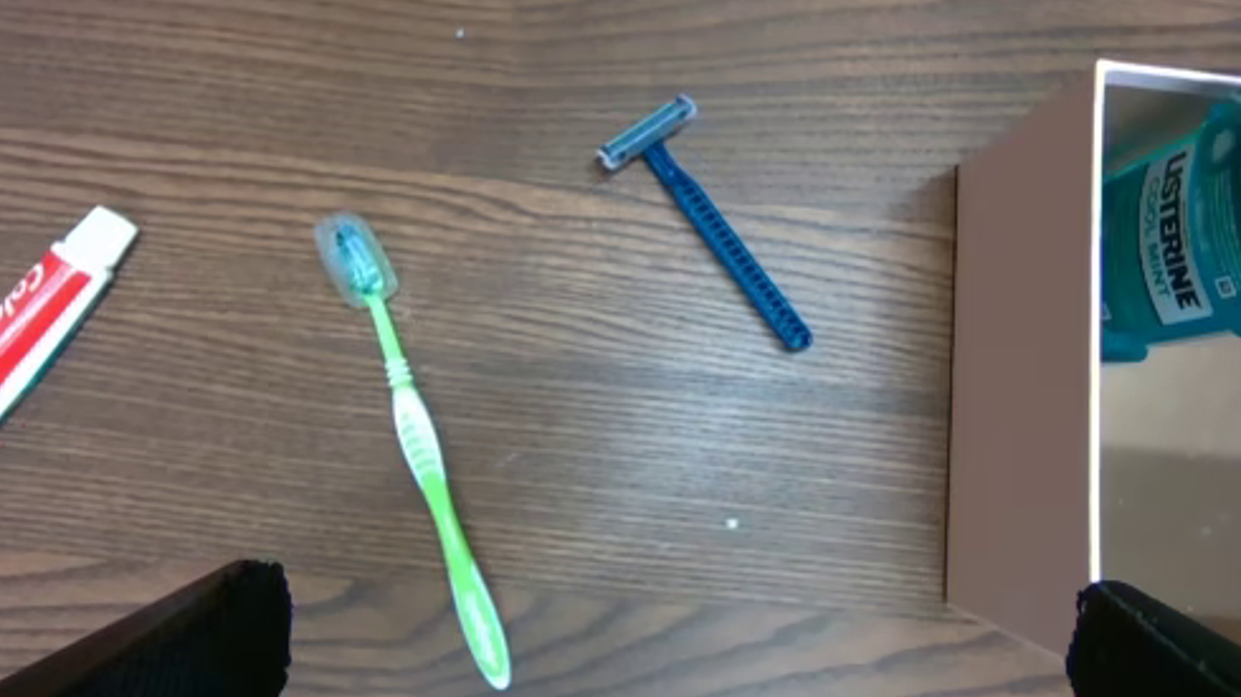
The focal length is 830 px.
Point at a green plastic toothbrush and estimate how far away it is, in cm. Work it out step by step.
Pixel: (350, 249)
Endpoints: (339, 215), (510, 670)
Apparent span = √((510 - 339)² + (670 - 215)²) = 486 px
Real span ≈ 18.1 cm
Depth = focal length · real span / apparent span = 830 · 18.1 / 486 = 30.9 cm
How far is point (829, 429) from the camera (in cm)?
33.4
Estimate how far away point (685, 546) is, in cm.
32.2
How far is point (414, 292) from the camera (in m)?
0.326
